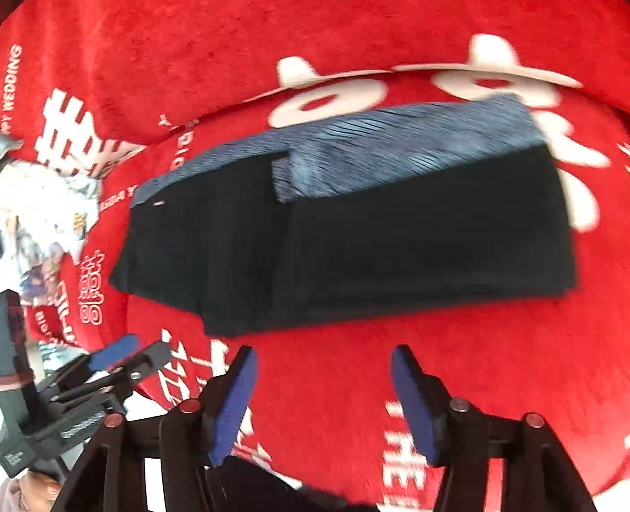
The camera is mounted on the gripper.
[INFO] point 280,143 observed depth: 270 mm.
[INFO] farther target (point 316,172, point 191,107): Point 191,107.
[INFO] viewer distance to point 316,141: 244 mm.
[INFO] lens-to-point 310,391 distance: 237 mm.
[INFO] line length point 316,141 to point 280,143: 46 mm.
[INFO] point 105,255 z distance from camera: 493 mm.
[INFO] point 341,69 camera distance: 236 mm.
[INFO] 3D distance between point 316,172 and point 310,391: 197 mm.
